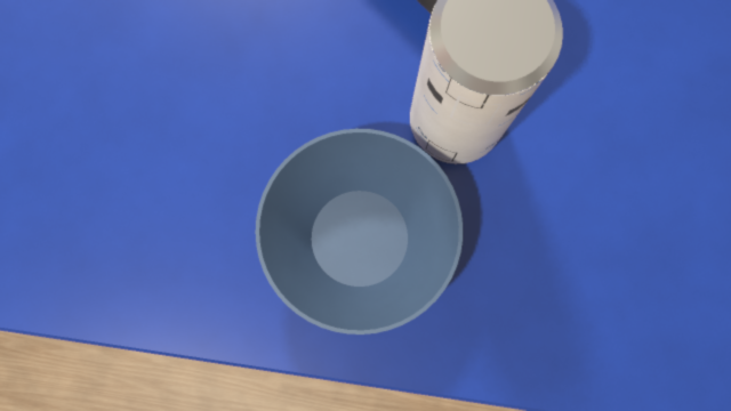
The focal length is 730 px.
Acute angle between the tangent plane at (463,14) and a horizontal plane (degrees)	0°
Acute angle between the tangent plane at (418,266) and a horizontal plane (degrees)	59°
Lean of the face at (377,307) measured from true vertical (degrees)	31°
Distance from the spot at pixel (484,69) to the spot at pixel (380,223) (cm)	14.1 centimetres
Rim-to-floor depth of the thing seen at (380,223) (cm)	3.9 centimetres
